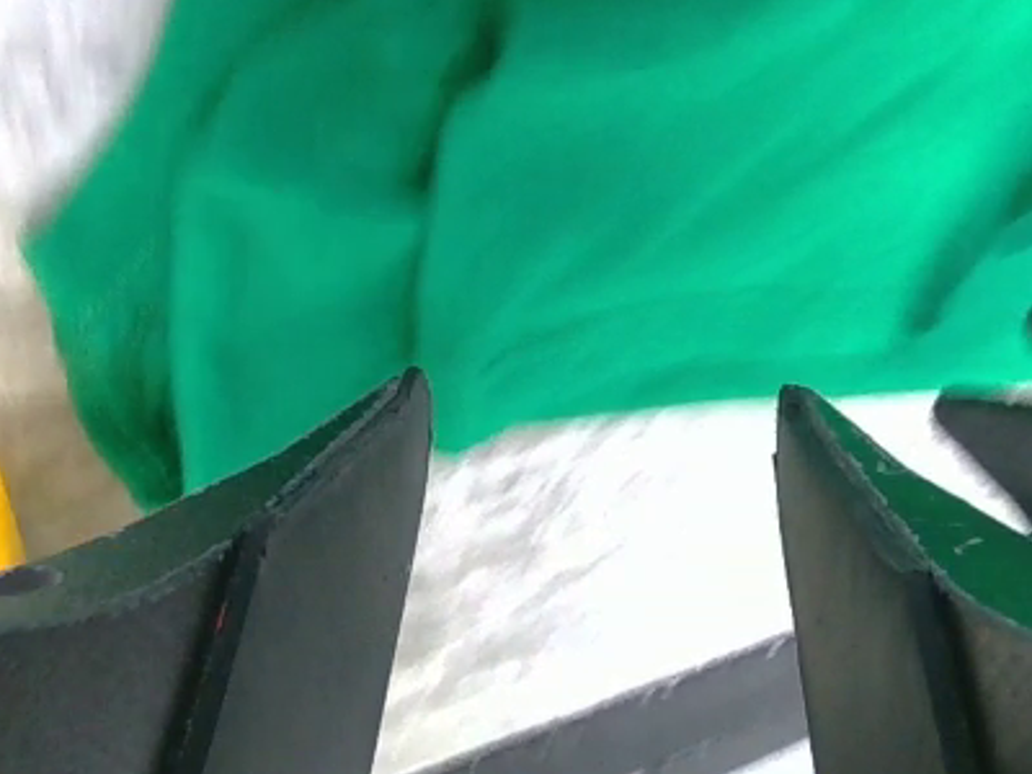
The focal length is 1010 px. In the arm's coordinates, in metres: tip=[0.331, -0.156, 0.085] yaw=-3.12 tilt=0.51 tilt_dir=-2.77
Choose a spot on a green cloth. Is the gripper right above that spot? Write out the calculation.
Green cloth: pixel (672, 29)
Where the gripper would land: (451, 168)
Gap right in the image ≈ 0.049 m
Gap up in the image ≈ 0.017 m
Image right, in the arm's axes = (cos(yaw), sin(yaw)) = (cos(-3.12), sin(-3.12)) = (-1.000, -0.022)
Image up, in the arm's axes = (-sin(yaw), cos(yaw)) = (0.022, -1.000)
Move = gap right * image right + gap up * image up = 0.049 * (-1.000, -0.022) + 0.017 * (0.022, -1.000) = (-0.049, -0.018) m
Target = tip + move = (0.331, -0.156) + (-0.049, -0.018) = (0.282, -0.174) m
Distance to move = sqrt((-0.049)^2 + (-0.018)^2) = 0.052 m
Lined up (within 0.02 m)? 0.052 >= 0.02, so no
